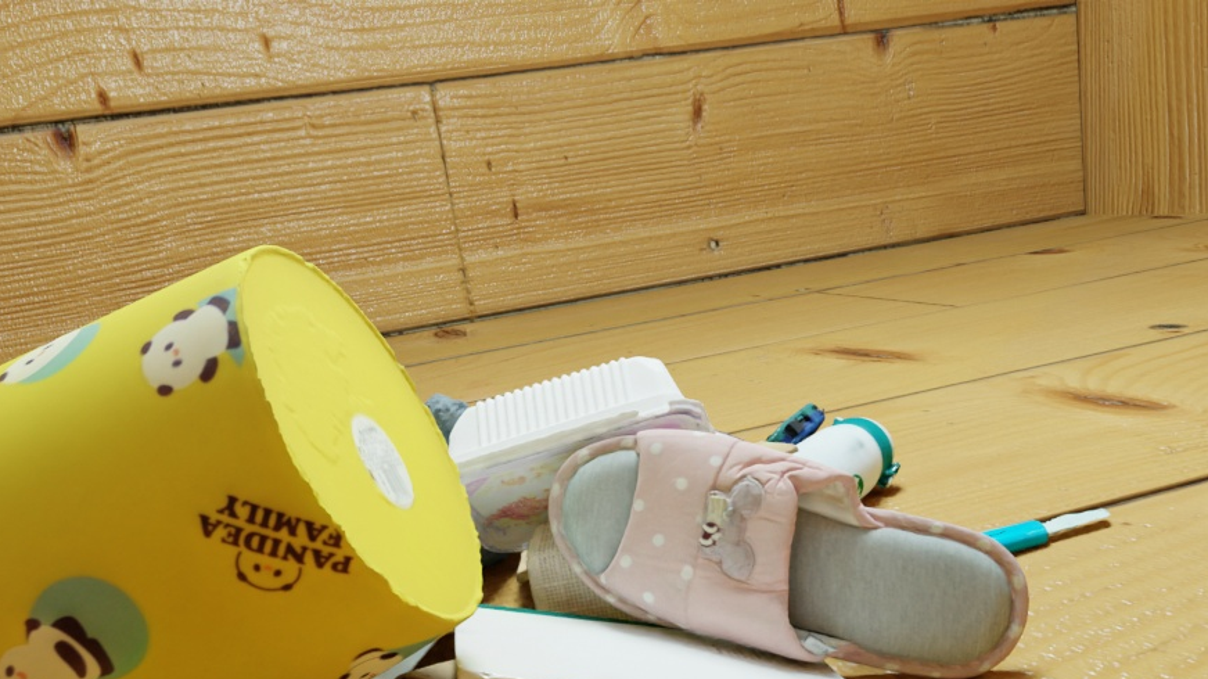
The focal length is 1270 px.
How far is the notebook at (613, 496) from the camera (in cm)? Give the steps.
Edges: (526, 559), (798, 438)
True span ≈ 21.8 cm
Apparent span = √((798 - 526)² + (559 - 438)²) = 298 px
Depth = focal length × true span / apparent span = 1270 × 21.8 / 298 = 92.9 cm
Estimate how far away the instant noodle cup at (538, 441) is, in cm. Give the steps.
Edges: (480, 544), (700, 402)
True span ≈ 16.6 cm
Apparent span = √((700 - 480)² + (544 - 402)²) = 262 px
Depth = focal length × true span / apparent span = 1270 × 16.6 / 262 = 80.5 cm
